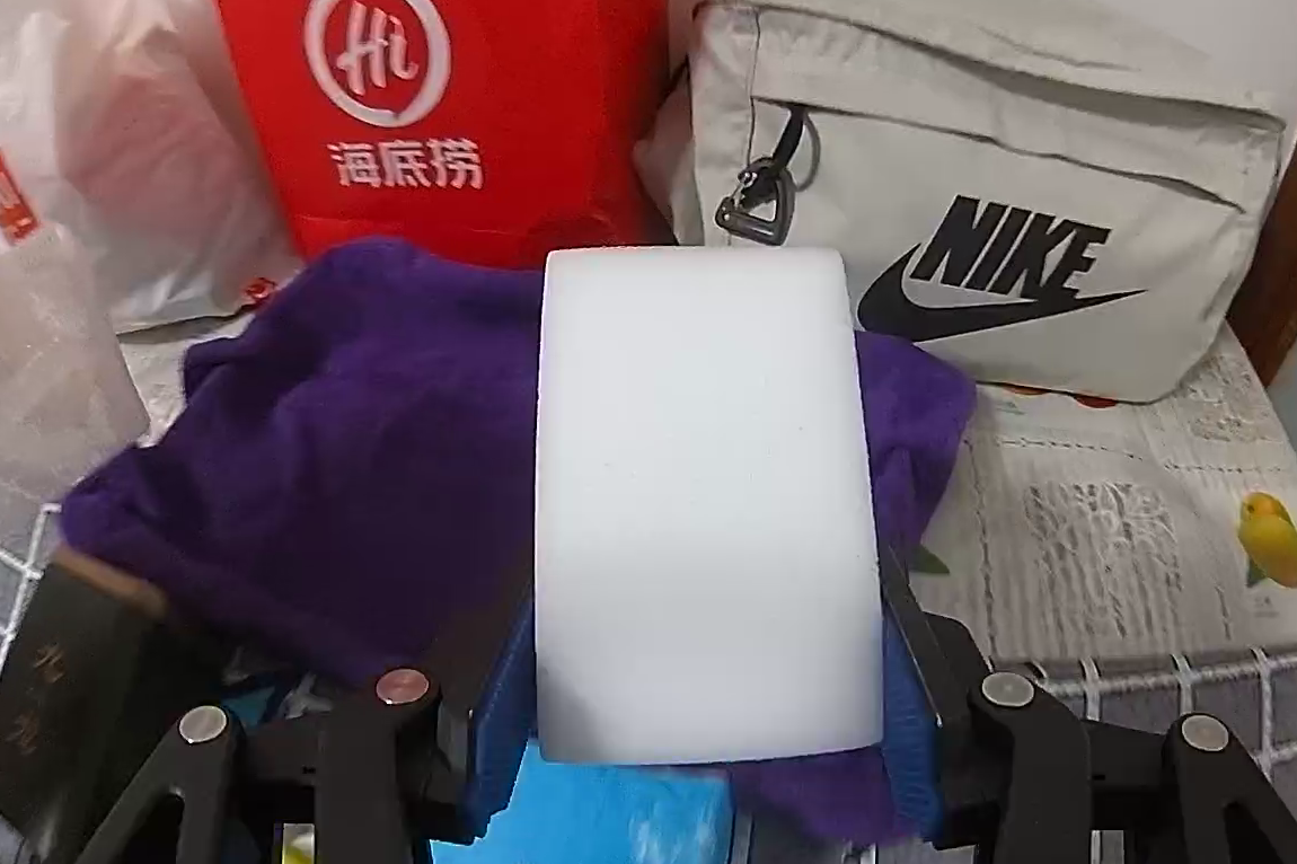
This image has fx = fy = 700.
- Measured lengthwise in real life, which is shorter, the beige Nike bag seen at 1038,187 or the white sponge block seen at 705,558?
= white sponge block
- To place the purple towel seen at 336,493 at the white sponge block seen at 705,558, which direction across the image would it travel, left or right?
= right
- Which direction, right or left, gets the beige Nike bag seen at 1038,187 over to the purple towel seen at 336,493?
= left
- Which way does the white sponge block seen at 705,558 have to go in the picture to reach the beige Nike bag seen at 1038,187? Up or down?
= up
- Up or down in the image: which way must the beige Nike bag seen at 1038,187 move to reach the purple towel seen at 336,493?
= down
